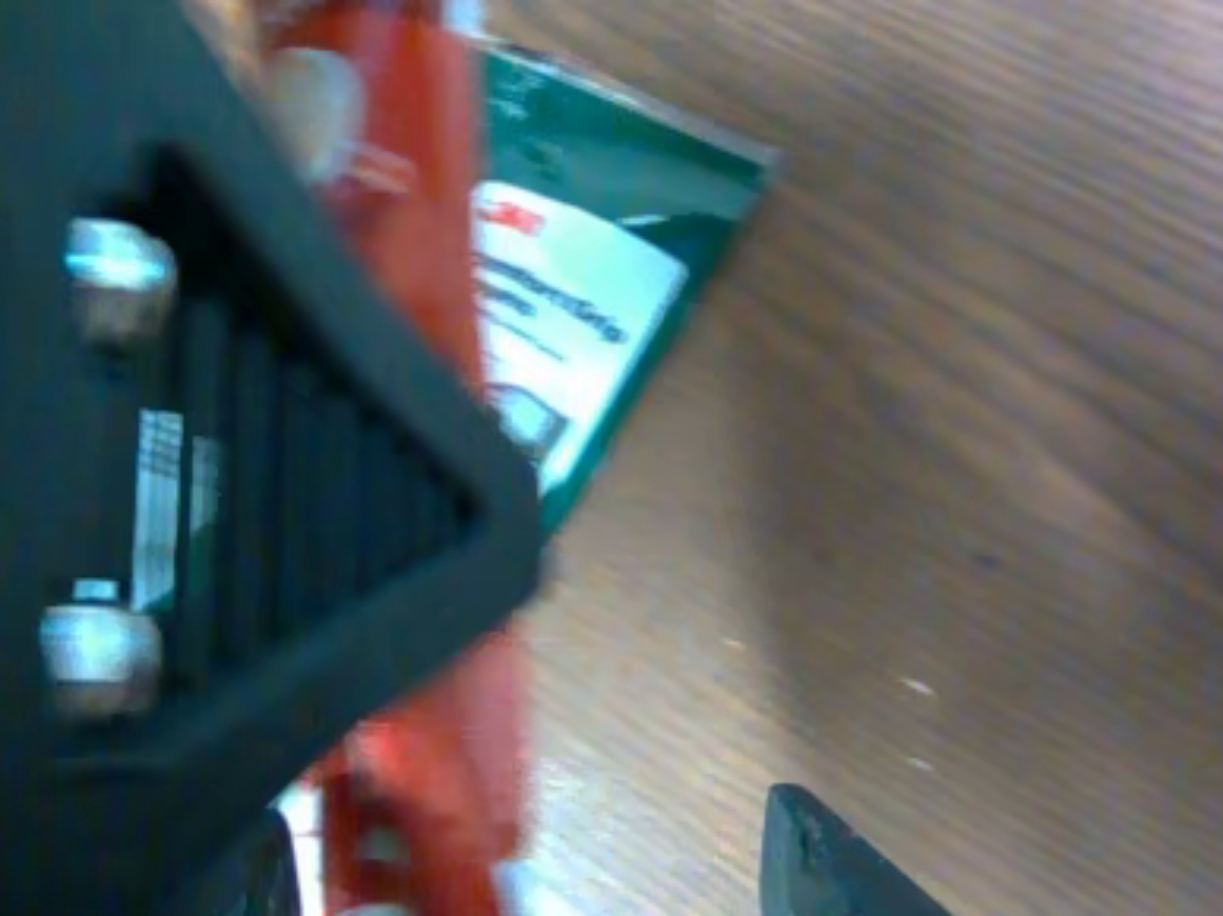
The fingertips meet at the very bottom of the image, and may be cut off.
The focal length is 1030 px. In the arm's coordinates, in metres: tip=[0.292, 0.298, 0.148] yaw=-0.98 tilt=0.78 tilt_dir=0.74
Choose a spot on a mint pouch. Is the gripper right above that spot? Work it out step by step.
Mint pouch: at (620, 187)
Where the gripper would land: (500, 889)
Offset right in the image ≈ 0.011 m
Offset up in the image ≈ 0.179 m
Image right, in the arm's axes = (cos(yaw), sin(yaw)) = (cos(-0.98), sin(-0.98)) = (0.557, -0.830)
Image up, in the arm's axes = (-sin(yaw), cos(yaw)) = (0.830, 0.557)
Move = offset right * image right + offset up * image up = 0.011 * (0.557, -0.830) + 0.179 * (0.830, 0.557) = (0.155, 0.091) m
Target = tip + move = (0.292, 0.298) + (0.155, 0.091) = (0.447, 0.389) m
Length of the move = sqrt(0.155^2 + 0.091^2) = 0.180 m
Lined up (within 0.02 m)? 0.180 >= 0.02, so no
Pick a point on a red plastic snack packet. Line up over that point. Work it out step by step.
Red plastic snack packet: at (361, 11)
Where the gripper would land: (500, 889)
Offset right in the image ≈ -0.010 m
Offset up in the image ≈ 0.080 m
Image right, in the arm's axes = (cos(yaw), sin(yaw)) = (cos(-0.98), sin(-0.98)) = (0.557, -0.830)
Image up, in the arm's axes = (-sin(yaw), cos(yaw)) = (0.830, 0.557)
Move = offset right * image right + offset up * image up = -0.010 * (0.557, -0.830) + 0.080 * (0.830, 0.557) = (0.061, 0.053) m
Target = tip + move = (0.292, 0.298) + (0.061, 0.053) = (0.353, 0.351) m
Length of the move = sqrt(0.061^2 + 0.053^2) = 0.081 m
Lined up to begin with (within 0.02 m)? 0.081 >= 0.02, so no
